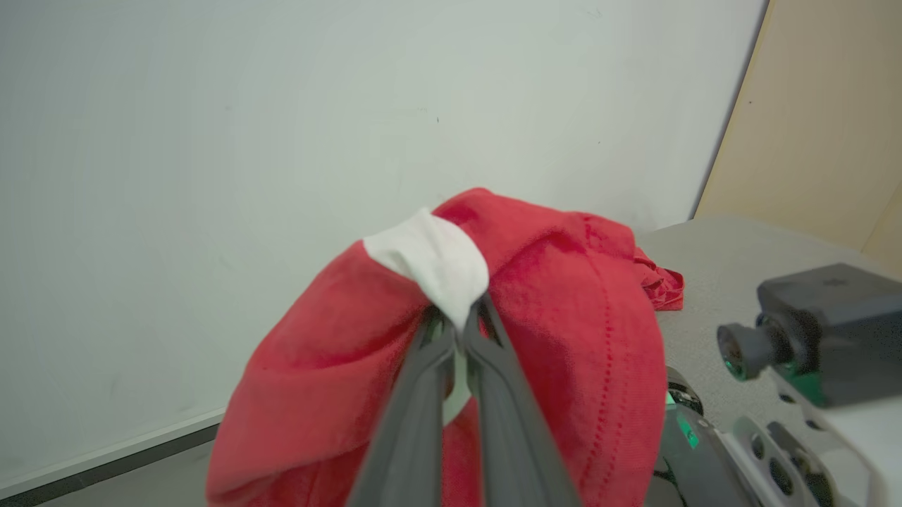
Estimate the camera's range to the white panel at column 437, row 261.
approximately 9.7 centimetres

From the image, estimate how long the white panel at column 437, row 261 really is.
approximately 3.3 centimetres

